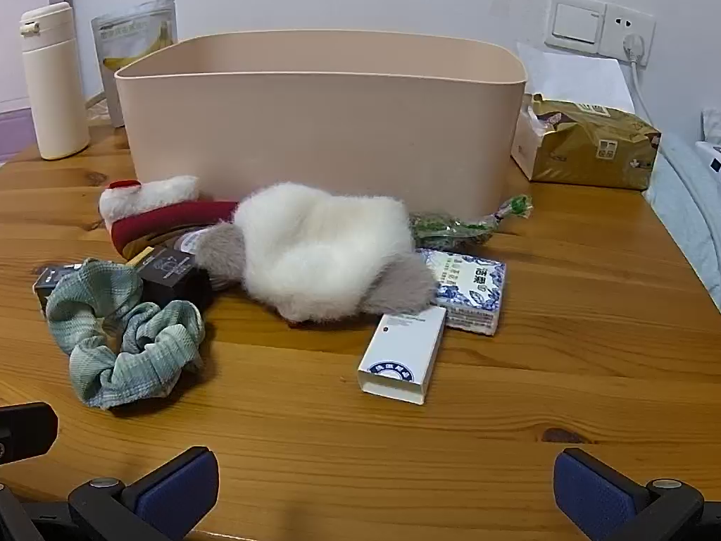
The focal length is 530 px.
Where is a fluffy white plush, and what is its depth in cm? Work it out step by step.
Location: (317, 250)
Edge pixels: (245, 254), (412, 248)
Apparent span = √((412 − 245)² + (254 − 248)²) = 167 px
Actual span ≈ 8.8 cm
Distance = focal length × actual span / apparent span = 530 × 8.8 / 167 = 27.9 cm
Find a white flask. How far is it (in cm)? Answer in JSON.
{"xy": [51, 68], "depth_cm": 42.0}
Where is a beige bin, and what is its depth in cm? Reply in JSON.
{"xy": [403, 116], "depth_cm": 29.8}
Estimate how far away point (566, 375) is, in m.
0.269
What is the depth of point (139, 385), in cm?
22.2
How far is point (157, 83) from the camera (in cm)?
28.8
